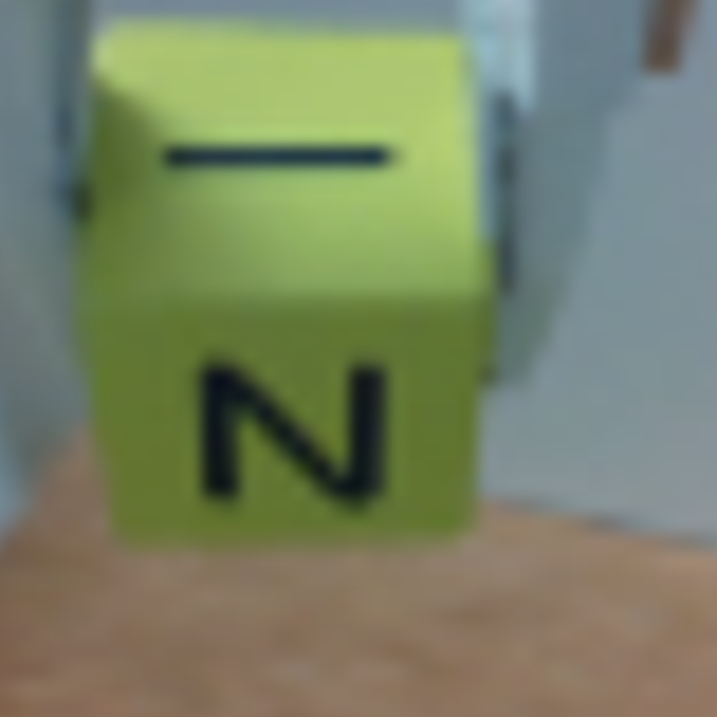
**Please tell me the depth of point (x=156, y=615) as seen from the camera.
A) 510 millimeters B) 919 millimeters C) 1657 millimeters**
A

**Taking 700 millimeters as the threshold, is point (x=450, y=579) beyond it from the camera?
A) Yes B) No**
B

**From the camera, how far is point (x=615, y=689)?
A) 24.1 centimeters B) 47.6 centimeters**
B

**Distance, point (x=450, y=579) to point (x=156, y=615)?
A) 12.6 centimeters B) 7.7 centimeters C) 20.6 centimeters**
B

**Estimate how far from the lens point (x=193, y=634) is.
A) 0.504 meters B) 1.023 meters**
A

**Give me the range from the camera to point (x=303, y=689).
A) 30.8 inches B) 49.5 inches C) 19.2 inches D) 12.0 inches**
C

